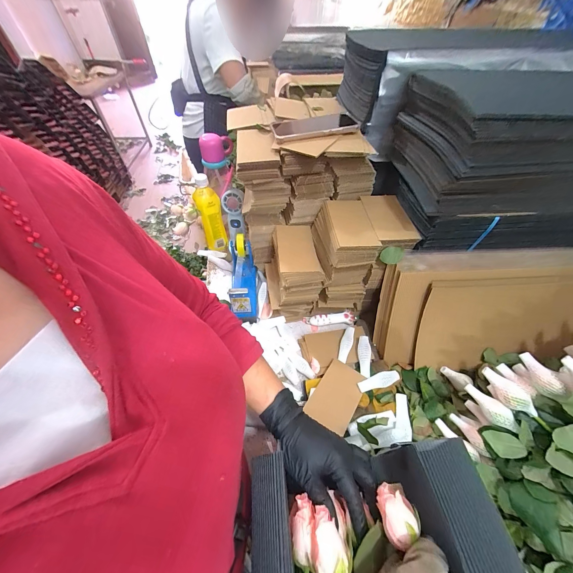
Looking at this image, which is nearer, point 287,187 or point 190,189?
point 287,187

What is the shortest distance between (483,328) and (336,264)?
0.342 meters

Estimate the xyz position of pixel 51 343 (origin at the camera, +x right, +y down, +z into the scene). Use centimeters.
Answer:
(-13.2, 3.2, 13.6)

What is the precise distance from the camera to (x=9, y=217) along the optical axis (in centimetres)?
14.1

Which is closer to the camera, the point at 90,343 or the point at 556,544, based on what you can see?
the point at 90,343

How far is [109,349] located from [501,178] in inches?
20.13

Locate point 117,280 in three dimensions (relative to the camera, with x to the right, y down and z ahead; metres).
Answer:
(-0.122, -0.004, 0.175)

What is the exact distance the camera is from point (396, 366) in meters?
0.515

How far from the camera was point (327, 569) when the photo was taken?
218mm

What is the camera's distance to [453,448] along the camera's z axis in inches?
10.58

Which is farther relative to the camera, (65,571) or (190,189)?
(190,189)

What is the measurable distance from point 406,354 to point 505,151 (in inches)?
14.97

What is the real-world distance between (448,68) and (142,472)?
0.725m

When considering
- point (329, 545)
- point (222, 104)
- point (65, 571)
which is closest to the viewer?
point (65, 571)

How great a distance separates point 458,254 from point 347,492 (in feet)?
1.412

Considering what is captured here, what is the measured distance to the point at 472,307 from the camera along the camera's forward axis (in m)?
0.479

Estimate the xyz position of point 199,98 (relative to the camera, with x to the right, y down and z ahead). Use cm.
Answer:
(-43.0, -92.6, 119.6)

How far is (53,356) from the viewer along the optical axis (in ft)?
0.442

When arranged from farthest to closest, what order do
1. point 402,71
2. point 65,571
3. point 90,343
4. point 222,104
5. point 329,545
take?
point 222,104
point 402,71
point 329,545
point 90,343
point 65,571

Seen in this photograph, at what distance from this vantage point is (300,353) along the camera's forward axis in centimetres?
54.2

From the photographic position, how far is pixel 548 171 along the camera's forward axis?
352 millimetres

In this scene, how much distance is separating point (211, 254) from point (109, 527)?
2.109 feet

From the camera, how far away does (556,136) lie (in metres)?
0.316
